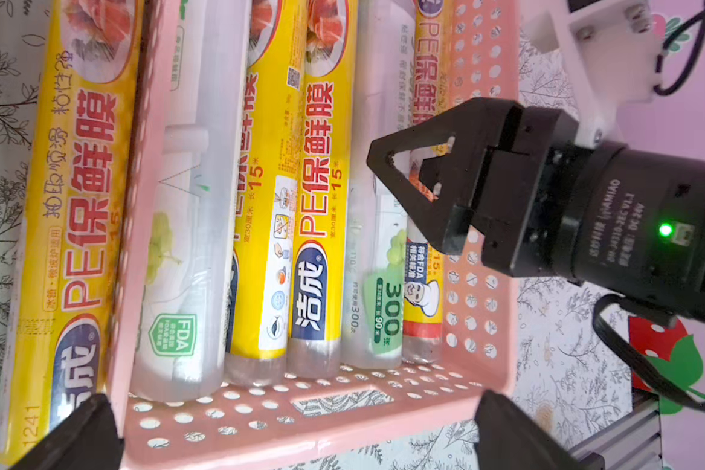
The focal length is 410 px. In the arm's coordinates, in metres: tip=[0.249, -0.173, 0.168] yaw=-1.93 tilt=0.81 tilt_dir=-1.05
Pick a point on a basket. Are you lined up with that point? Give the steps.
Basket: pixel (242, 432)
Where the gripper would land if lowered straight down: (171, 320)
Error right in the picture ≈ 0.026 m
Error up in the picture ≈ -0.043 m
Picture right, in the arm's axes = (cos(yaw), sin(yaw)) = (cos(-1.93), sin(-1.93)) = (-0.352, -0.936)
Picture up, in the arm's axes = (-sin(yaw), cos(yaw)) = (0.936, -0.352)
Move = error right · picture right + error up · picture up = 0.026 · (-0.352, -0.936) + (-0.043) · (0.936, -0.352) = (-0.049, -0.009) m
Target = tip + move = (0.249, -0.173) + (-0.049, -0.009) = (0.200, -0.182) m
Length of the move = √((-0.049)² + (-0.009)²) = 0.050 m
Lined up (within 0.02 m)? 0.050 ≥ 0.02, so no
